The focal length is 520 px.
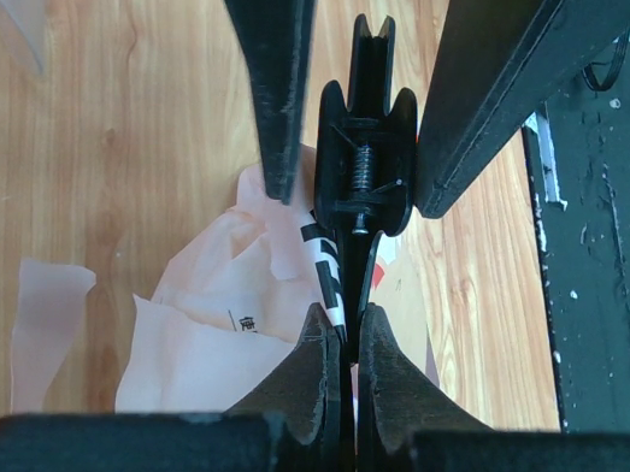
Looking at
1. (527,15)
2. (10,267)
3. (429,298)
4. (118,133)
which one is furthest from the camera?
(429,298)

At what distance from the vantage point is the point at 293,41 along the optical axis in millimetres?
78

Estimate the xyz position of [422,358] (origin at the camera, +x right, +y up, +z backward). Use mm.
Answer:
(64, -73, -303)

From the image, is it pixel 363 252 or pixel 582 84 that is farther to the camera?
pixel 582 84

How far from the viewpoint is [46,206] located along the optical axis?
0.275m

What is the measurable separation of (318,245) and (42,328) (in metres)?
0.198

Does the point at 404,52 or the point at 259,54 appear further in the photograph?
the point at 404,52

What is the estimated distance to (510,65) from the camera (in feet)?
0.263

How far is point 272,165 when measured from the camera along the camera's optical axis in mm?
104

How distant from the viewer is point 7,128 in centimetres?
27.8

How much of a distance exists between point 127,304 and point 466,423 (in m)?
0.231

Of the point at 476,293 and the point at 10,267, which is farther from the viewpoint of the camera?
the point at 476,293

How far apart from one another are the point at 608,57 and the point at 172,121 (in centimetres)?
30.9

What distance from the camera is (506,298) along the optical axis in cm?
32.5

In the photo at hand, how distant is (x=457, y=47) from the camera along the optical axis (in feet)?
0.343

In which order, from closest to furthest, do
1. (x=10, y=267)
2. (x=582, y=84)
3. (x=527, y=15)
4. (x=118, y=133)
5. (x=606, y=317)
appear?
(x=527, y=15) < (x=10, y=267) < (x=118, y=133) < (x=606, y=317) < (x=582, y=84)

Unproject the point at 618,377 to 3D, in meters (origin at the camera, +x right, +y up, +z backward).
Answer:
(0.203, -0.095, -0.329)

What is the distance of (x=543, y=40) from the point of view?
75mm

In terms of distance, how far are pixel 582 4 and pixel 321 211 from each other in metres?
0.069

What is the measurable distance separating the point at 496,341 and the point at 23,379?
0.856 feet

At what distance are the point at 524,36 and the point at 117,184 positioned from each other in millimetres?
249

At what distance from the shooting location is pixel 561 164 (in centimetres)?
35.4

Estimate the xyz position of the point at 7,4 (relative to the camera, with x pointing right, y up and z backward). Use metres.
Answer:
(-0.162, 0.122, -0.291)
